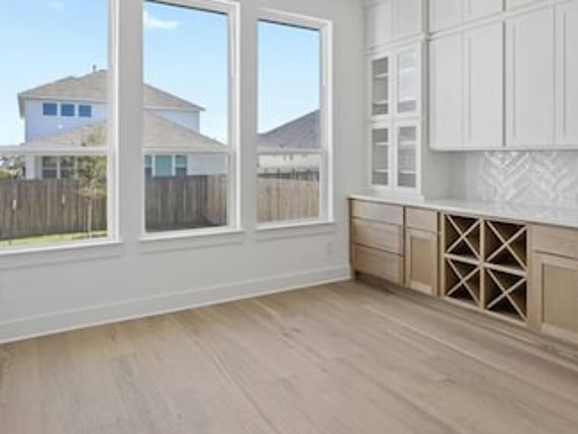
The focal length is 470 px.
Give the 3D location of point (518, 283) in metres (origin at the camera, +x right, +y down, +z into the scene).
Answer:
(1.62, 0.44, 3.45)

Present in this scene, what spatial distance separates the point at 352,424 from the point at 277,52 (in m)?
3.25

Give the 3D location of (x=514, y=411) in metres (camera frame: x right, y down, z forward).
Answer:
(1.13, 0.95, 2.54)

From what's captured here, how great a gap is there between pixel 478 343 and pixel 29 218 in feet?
10.7

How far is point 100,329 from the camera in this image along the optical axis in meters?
3.55

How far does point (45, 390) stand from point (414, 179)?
332 centimetres

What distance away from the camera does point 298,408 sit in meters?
2.56

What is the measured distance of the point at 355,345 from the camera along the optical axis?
10.9ft

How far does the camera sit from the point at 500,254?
360 cm

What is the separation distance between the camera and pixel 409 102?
14.6 ft

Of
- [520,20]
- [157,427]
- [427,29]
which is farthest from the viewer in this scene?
[427,29]

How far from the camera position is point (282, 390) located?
2.74 m

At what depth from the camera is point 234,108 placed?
4125 mm

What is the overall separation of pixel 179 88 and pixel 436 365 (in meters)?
2.82

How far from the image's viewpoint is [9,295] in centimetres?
332

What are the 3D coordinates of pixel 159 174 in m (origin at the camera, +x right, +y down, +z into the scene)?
(-1.07, -0.37, 3.90)

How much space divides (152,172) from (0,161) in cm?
107

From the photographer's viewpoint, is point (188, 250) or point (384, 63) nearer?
point (188, 250)

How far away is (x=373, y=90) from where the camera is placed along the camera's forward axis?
15.9 feet

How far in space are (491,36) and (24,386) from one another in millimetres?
4002

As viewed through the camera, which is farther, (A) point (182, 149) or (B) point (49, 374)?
(A) point (182, 149)

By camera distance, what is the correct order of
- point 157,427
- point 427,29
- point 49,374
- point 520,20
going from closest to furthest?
point 157,427, point 49,374, point 520,20, point 427,29
